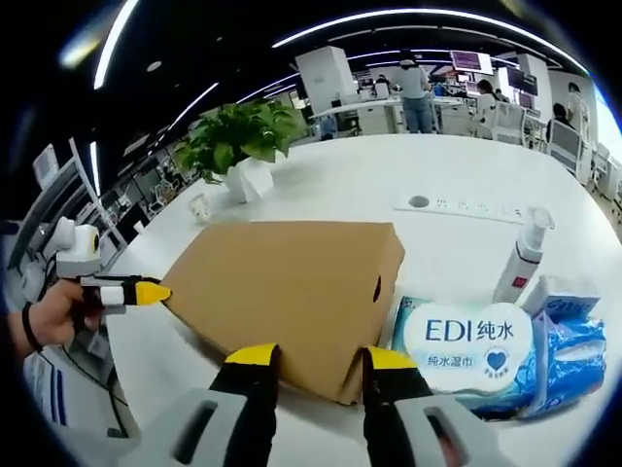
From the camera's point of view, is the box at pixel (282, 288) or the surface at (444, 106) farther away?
The surface at (444, 106)
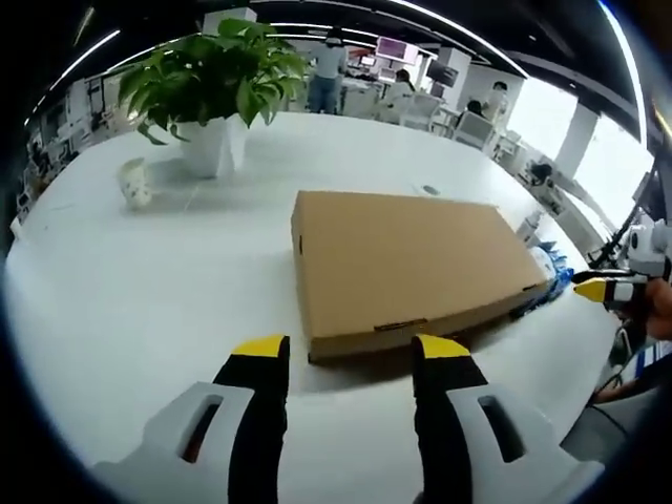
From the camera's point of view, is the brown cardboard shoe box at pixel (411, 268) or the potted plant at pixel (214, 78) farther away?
The potted plant
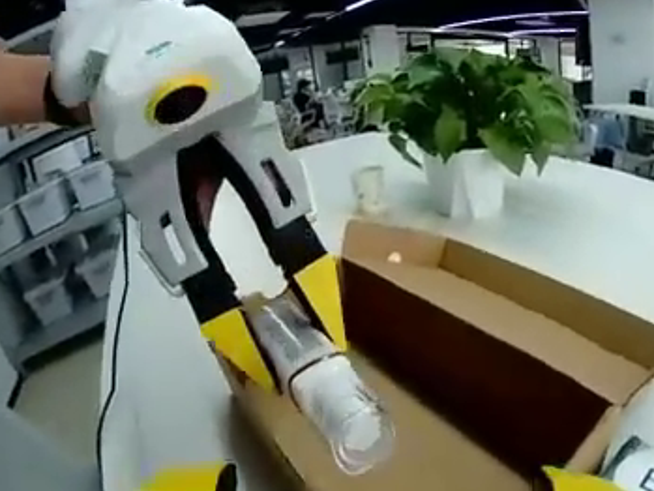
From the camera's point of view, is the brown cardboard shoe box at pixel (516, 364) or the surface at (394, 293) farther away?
The surface at (394, 293)
